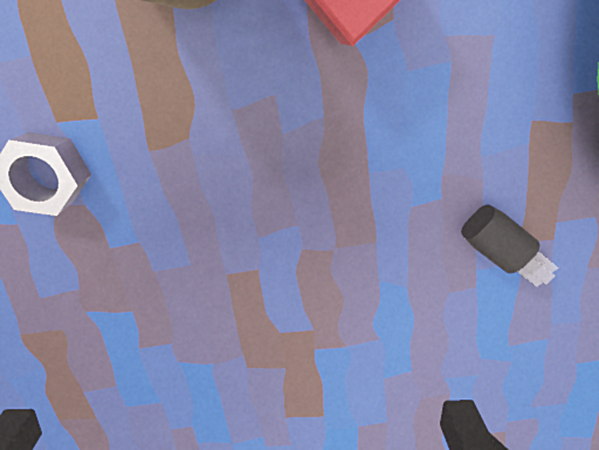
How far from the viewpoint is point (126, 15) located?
0.493ft

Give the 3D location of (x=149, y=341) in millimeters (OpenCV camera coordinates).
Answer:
(-68, 53, 203)

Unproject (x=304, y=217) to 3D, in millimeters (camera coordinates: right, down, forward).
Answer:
(2, -3, 182)

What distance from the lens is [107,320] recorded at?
19.8cm

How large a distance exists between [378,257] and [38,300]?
0.15 m

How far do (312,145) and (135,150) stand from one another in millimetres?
67

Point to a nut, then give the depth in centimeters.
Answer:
[25, 183], 16.5 centimeters

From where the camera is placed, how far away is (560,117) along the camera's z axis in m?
0.17

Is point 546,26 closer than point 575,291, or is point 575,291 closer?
point 546,26

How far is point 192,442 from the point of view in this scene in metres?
0.23

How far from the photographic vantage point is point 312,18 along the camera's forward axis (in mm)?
153

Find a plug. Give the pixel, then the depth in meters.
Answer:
(508, 245), 0.176 meters

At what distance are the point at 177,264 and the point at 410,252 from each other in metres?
0.10

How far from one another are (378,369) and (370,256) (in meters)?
0.06

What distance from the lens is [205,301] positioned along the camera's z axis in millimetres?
196

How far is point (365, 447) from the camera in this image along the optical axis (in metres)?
0.24

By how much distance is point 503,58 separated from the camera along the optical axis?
0.16m

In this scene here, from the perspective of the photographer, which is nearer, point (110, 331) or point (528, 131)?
point (528, 131)
